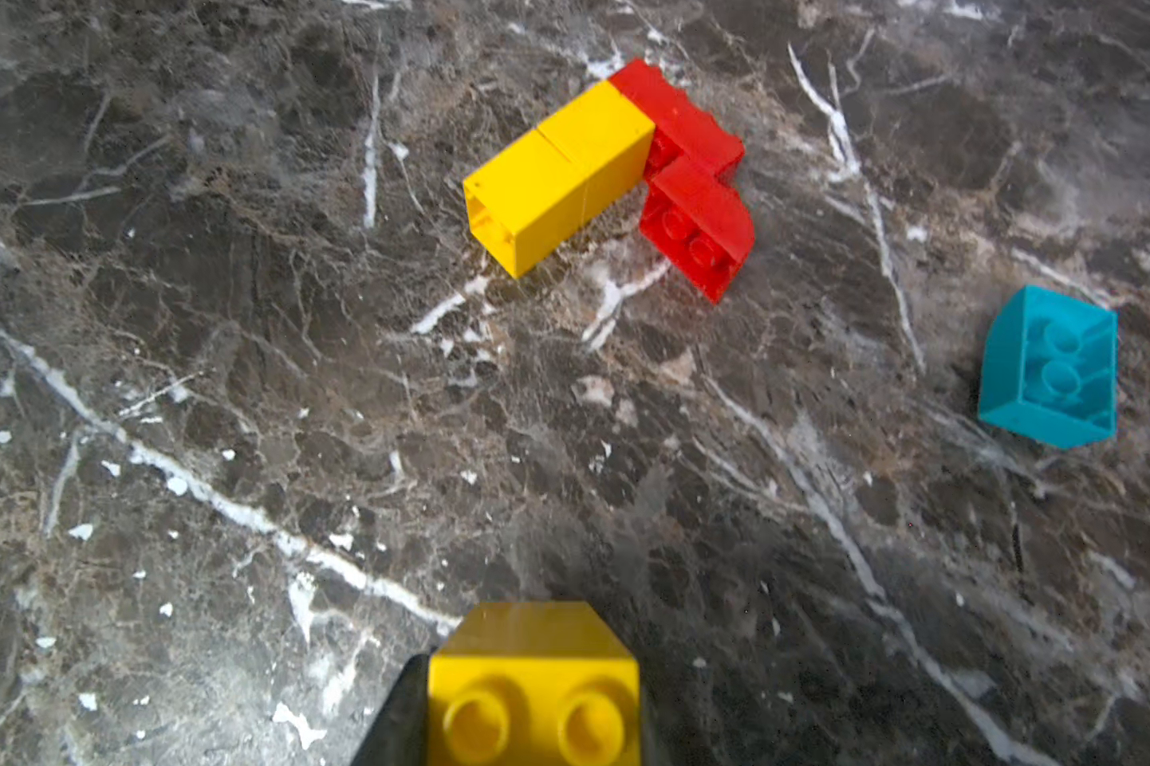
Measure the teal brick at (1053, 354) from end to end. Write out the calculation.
Actual size ≈ 5.3 cm
Edge pixels: (1044, 443), (1060, 294)
Apparent size = sqrt((1060 - 1044)^2 + (443 - 294)^2) = 150 px
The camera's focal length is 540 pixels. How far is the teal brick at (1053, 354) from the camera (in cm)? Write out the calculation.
Depth = focal length * actual size / apparent size = 540 * 5.3 / 150 = 19.1 cm
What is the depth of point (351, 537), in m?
0.198
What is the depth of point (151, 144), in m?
0.260
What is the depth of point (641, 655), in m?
0.184
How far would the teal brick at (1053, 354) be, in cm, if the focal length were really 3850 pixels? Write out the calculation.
Depth = focal length * actual size / apparent size = 3850 * 5.3 / 150 = 136.0 cm
